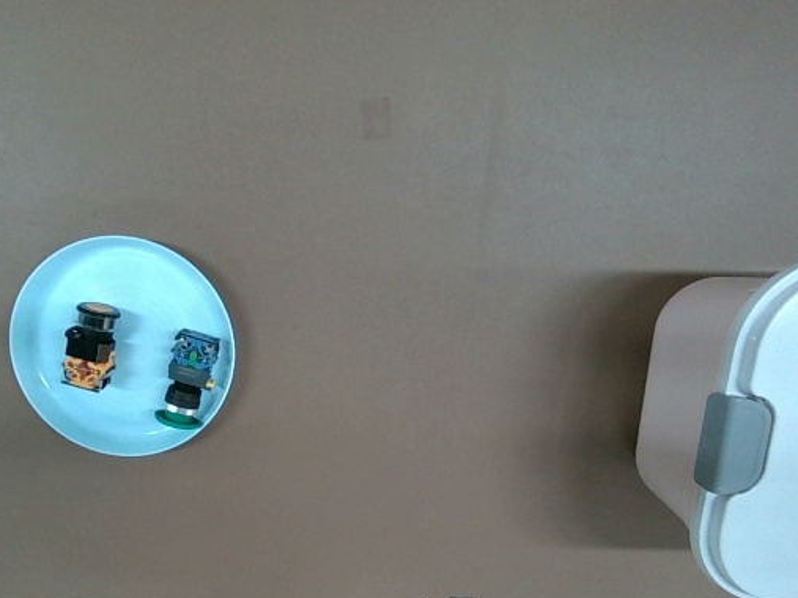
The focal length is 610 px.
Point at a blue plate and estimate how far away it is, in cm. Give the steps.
Pixel: (159, 295)
Edges: (46, 421), (198, 270)
Span in pixels = sqrt((198 - 46)**2 + (421 - 270)**2) = 214 px
Physical span ~ 18.6 cm
Distance = focal length * physical span / span in pixels = 610 * 18.6 / 214 = 53.0 cm
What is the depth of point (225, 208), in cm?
49.4
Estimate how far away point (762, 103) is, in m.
0.477
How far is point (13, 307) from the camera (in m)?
0.512
